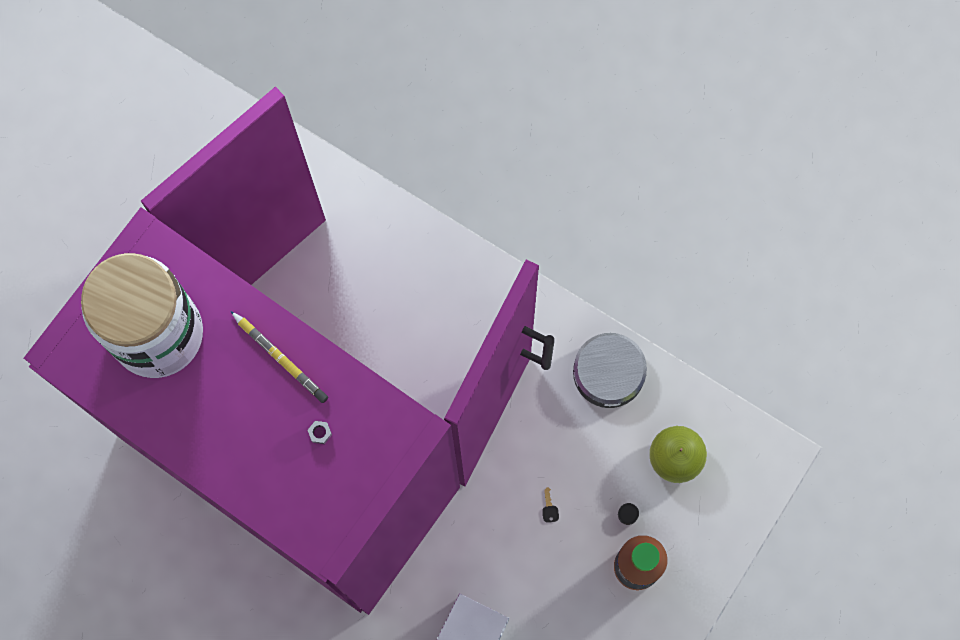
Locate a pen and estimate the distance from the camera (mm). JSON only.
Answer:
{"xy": [280, 358], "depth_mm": 1746}

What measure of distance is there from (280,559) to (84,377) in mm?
490

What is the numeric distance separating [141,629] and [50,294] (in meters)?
0.415

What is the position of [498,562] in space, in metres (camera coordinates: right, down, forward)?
(0.021, 0.281, 2.162)

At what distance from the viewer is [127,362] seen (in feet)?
5.520

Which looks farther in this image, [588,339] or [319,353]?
[588,339]

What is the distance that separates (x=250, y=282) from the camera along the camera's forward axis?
2222 mm

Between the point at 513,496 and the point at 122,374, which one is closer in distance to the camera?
the point at 122,374

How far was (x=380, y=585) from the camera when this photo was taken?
2063 mm

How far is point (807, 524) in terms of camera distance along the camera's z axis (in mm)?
3074

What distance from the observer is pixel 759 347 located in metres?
3.139

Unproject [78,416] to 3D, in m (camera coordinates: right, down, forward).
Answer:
(-0.474, 0.114, 2.204)

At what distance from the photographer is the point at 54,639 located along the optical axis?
7.046ft

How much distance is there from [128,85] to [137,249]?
1.866 feet

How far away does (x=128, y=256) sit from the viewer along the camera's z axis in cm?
162.6

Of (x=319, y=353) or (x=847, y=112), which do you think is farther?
(x=847, y=112)

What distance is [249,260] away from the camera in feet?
7.053

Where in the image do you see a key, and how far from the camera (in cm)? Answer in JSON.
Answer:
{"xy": [549, 508], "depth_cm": 217.2}

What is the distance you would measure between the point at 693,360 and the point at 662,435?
1.005 metres
